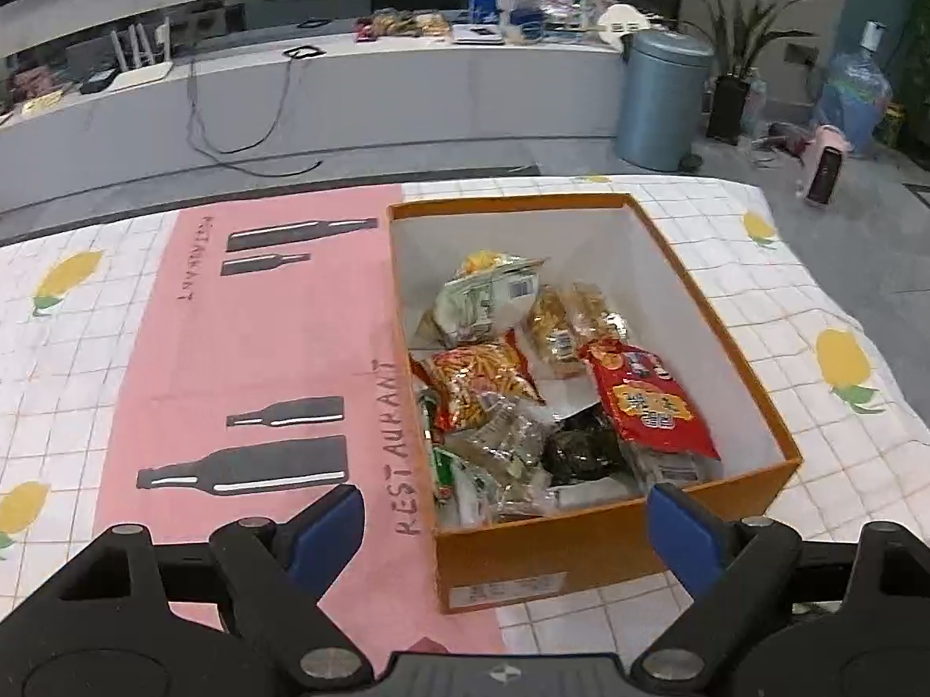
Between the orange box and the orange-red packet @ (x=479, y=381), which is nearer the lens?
the orange box
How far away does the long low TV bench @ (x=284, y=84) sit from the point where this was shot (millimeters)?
1363mm
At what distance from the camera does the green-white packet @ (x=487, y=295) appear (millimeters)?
427mm
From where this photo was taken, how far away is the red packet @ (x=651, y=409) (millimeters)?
378mm
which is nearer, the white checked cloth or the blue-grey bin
the white checked cloth
